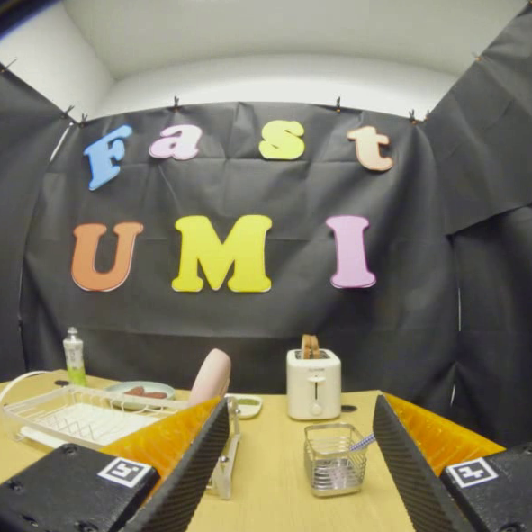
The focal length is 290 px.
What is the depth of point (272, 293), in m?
0.954
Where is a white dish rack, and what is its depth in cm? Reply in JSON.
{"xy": [81, 417], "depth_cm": 40.0}
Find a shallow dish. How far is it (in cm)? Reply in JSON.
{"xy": [140, 390], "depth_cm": 67.4}
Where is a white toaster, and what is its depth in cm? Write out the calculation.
Location: (314, 384)
Opposite edges: (286, 384), (340, 384)
Size in the image = 340 − 286 = 54 px
Physical size ≈ 11.8 cm
Distance = focal length × physical size ÷ size in the image = 290 × 11.8 ÷ 54 = 63.4 cm
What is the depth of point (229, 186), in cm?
98.7
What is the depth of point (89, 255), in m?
0.864
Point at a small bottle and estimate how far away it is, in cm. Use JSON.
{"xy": [74, 356], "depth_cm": 57.2}
